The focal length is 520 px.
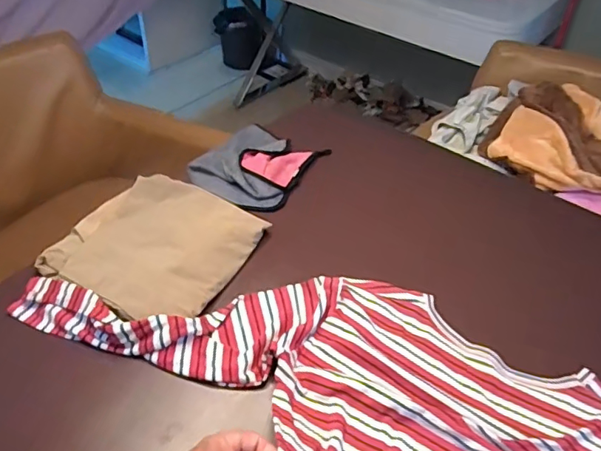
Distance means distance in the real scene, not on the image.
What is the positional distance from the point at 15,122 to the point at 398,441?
46.42 inches

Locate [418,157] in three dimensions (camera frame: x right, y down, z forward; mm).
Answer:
(256, -149, 1132)

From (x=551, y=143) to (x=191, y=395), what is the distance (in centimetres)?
97.4

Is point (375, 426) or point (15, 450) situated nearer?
point (375, 426)

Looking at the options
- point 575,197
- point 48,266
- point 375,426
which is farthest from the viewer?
point 575,197

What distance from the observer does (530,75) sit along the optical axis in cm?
135.8

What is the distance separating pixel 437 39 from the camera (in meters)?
2.44

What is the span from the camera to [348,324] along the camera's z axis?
2.280 feet

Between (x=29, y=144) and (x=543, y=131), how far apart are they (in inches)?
49.50

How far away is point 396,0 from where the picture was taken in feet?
8.22

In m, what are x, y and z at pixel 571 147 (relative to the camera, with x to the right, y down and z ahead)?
(0.613, -0.176, 1.175)

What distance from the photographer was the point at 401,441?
22.65 inches

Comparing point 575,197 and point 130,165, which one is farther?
point 130,165

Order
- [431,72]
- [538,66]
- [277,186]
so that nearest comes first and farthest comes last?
1. [277,186]
2. [538,66]
3. [431,72]

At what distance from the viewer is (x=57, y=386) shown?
76.8cm

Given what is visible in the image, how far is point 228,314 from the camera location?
2.302ft

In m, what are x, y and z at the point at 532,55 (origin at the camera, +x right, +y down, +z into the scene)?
(0.611, -0.449, 1.369)

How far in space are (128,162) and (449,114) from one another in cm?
87.6

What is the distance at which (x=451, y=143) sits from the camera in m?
1.32

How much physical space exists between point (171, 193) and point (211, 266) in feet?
0.52

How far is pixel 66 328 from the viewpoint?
66.9 cm

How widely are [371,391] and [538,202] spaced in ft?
2.32

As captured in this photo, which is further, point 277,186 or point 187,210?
point 277,186
